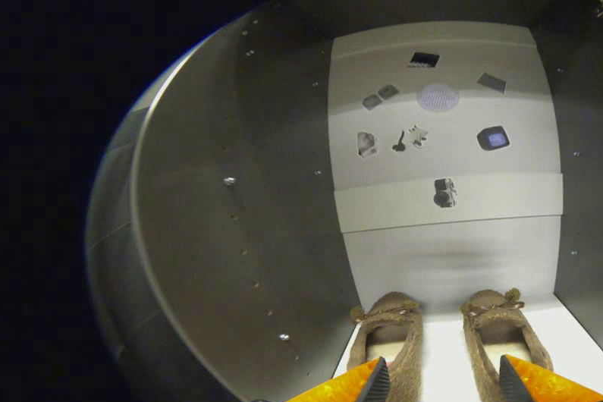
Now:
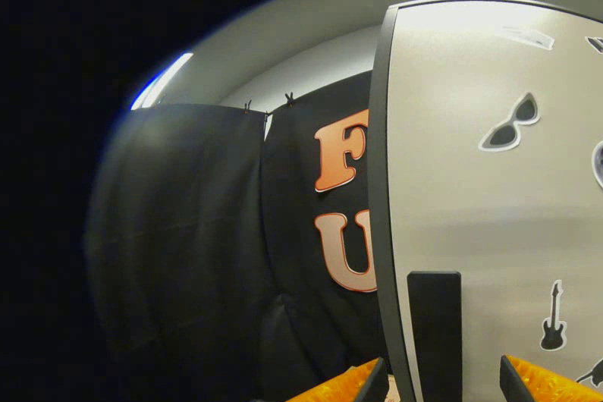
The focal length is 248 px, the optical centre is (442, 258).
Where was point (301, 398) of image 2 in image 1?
on the gripper
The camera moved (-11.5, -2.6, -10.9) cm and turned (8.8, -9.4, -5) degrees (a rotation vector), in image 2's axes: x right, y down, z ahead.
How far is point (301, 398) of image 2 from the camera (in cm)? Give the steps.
Same point in image 1: it moves with the camera, so can't triangulate
Depth by eye ≈ 8.4 cm
